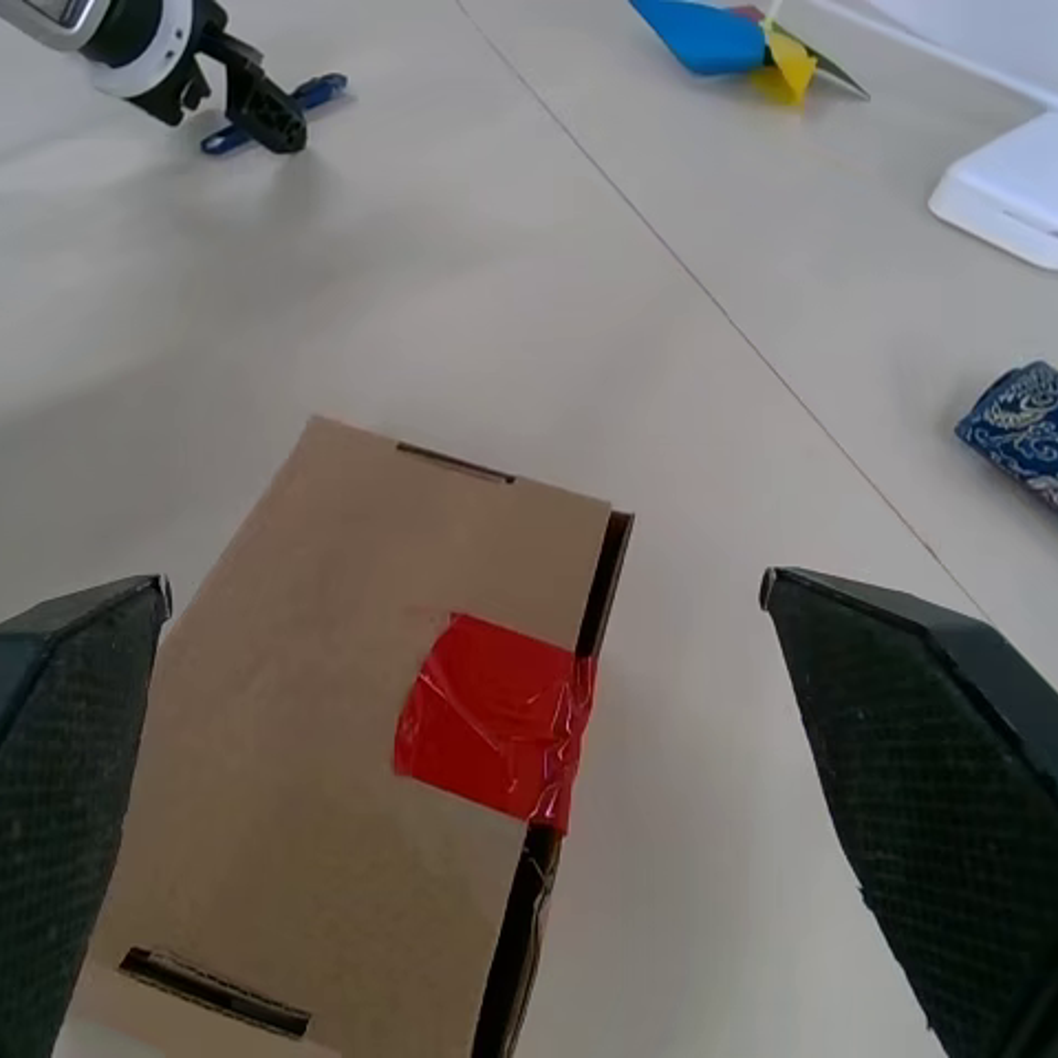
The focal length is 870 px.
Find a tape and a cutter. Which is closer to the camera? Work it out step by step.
Tape: at (497, 710), depth ≈ 18.7 cm
Cutter: at (322, 91), depth ≈ 51.0 cm
Depths: 18.7 < 51.0
Closer: tape
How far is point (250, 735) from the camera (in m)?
0.182
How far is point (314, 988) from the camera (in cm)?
15.0
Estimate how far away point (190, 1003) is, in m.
0.148
